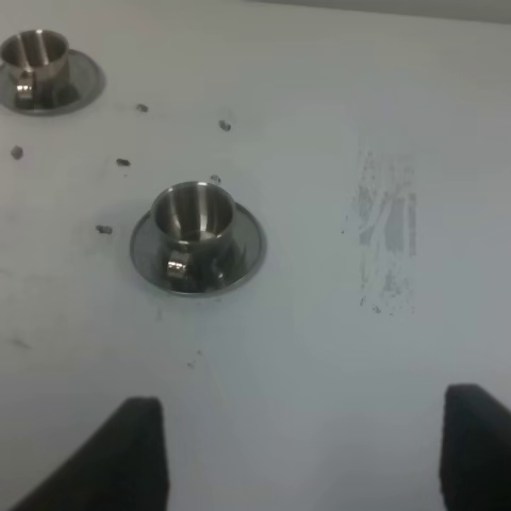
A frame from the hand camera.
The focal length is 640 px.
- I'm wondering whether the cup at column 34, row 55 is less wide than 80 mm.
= yes
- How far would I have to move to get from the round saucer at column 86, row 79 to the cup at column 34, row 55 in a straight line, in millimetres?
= 47
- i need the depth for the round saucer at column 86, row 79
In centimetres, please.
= 58.8
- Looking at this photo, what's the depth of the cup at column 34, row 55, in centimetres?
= 57.5
